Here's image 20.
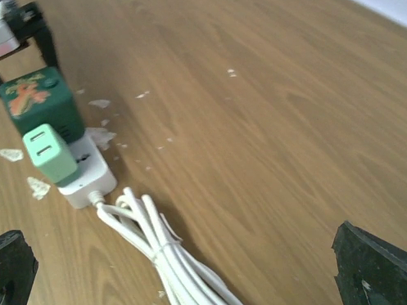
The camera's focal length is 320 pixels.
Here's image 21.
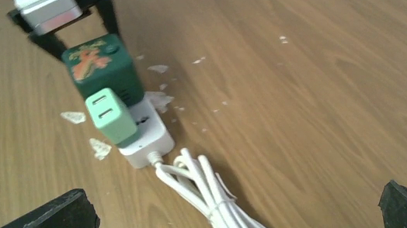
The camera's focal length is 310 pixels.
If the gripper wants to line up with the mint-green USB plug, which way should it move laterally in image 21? Left
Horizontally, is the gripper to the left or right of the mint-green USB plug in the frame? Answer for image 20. Right
